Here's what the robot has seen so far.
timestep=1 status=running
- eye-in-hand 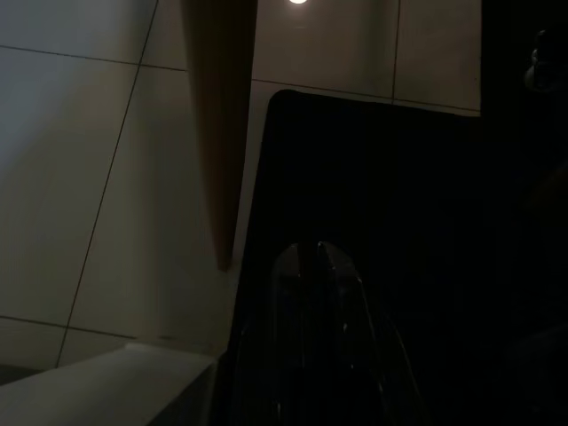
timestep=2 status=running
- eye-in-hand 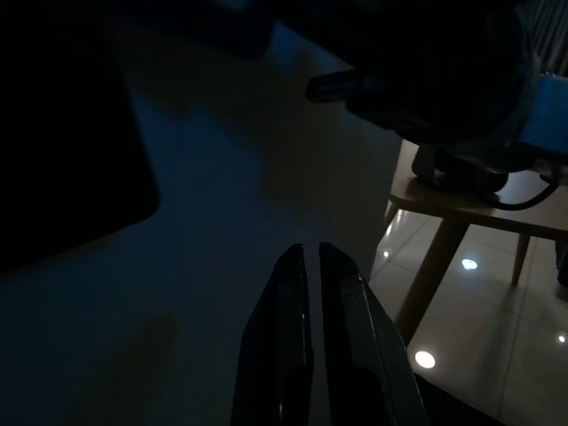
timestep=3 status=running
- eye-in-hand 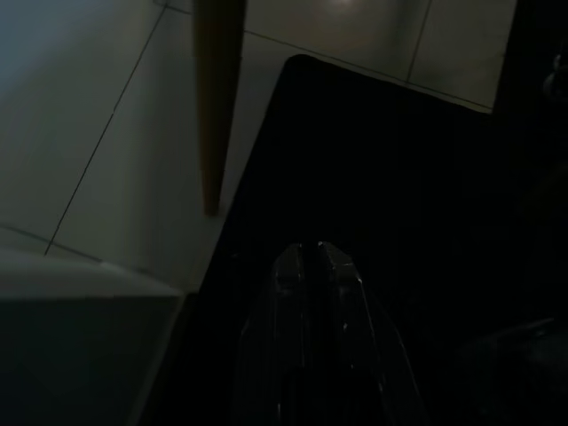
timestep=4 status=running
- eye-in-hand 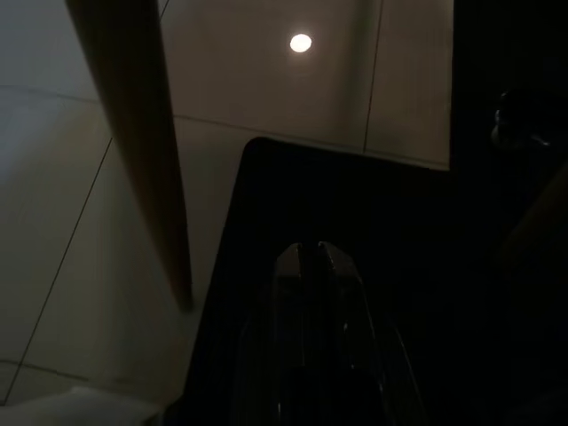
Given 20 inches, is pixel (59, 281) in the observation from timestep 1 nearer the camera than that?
no
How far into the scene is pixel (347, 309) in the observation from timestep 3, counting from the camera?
It's 2.9 inches away.
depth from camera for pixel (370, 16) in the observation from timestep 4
38.0 inches from the camera.
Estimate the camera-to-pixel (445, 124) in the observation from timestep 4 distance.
I'd say 34.4 inches.
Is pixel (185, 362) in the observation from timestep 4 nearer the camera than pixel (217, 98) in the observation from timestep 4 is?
yes
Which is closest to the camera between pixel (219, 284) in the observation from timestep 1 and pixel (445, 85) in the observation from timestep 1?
The nearer one is pixel (219, 284) in the observation from timestep 1.
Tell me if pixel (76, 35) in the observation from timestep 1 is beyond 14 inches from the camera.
yes
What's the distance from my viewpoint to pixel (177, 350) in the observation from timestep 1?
About 25.8 inches from the camera.
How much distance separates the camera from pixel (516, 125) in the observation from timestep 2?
Roughly 6.5 inches from the viewpoint.
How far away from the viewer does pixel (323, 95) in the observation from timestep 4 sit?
It's about 34.5 inches away.
